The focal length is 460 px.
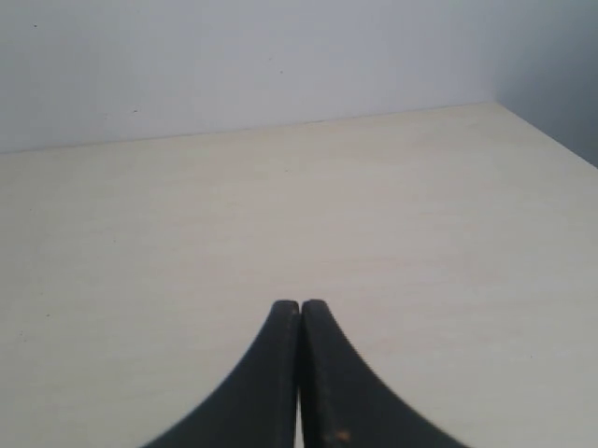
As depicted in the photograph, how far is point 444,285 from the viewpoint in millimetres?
392

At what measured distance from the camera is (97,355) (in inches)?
13.48

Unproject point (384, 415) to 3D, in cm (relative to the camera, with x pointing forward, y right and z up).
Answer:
(6.9, 1.3, -3.1)

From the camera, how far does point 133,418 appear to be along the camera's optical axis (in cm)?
29.9

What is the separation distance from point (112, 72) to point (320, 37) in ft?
0.94

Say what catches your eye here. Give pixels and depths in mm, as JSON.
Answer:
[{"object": "pale wall", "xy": [279, 65], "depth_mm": 653}]

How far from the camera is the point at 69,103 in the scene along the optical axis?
645 mm

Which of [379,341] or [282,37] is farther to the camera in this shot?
[282,37]

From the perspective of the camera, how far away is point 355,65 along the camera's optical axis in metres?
0.67

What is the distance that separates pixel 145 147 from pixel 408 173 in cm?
36.6

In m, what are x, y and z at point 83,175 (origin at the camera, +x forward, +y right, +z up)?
(0.590, -0.272, 0.040)

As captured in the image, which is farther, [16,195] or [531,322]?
[16,195]

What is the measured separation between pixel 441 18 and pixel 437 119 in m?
0.14

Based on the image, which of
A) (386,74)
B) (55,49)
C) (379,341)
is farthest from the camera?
(386,74)

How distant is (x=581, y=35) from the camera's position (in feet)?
2.26

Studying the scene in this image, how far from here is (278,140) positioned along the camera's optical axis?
0.66 m

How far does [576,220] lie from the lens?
1.525ft
